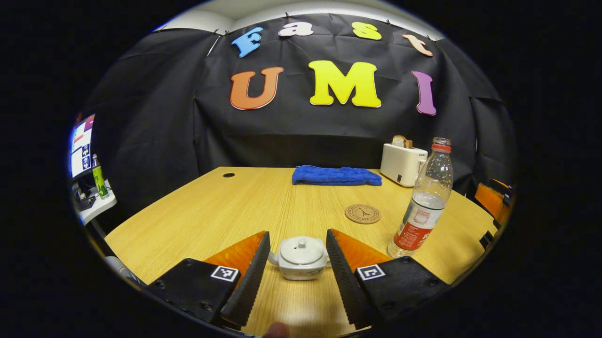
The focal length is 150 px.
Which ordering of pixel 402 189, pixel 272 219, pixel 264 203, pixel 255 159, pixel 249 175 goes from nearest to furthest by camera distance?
pixel 272 219 → pixel 264 203 → pixel 402 189 → pixel 249 175 → pixel 255 159

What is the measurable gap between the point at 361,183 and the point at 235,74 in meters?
0.933

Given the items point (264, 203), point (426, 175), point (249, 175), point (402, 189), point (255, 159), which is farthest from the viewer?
point (255, 159)

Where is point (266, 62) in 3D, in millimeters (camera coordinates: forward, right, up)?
(616, -184, 701)

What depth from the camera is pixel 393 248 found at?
171 mm

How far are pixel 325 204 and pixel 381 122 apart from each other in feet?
1.672

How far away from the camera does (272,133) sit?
26.88 inches

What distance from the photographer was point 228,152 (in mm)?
759

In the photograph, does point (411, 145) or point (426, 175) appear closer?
point (426, 175)

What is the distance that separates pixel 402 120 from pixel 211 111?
102.1cm

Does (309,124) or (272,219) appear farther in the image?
(309,124)

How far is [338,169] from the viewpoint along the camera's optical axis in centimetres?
59.2

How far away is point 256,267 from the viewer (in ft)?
0.259

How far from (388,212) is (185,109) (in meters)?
1.125

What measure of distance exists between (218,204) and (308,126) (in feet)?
1.691

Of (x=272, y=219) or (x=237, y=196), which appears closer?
(x=272, y=219)

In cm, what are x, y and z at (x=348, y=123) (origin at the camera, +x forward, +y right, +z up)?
(61.6, 22.3, 24.6)

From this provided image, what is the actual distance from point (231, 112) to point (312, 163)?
1.745 ft

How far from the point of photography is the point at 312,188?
485mm

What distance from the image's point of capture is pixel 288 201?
40.1cm

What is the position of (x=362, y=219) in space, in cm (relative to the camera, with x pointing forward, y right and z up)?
(29.5, 14.1, -12.1)

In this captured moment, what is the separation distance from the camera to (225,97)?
68.6cm

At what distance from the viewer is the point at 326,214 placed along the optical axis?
334 millimetres
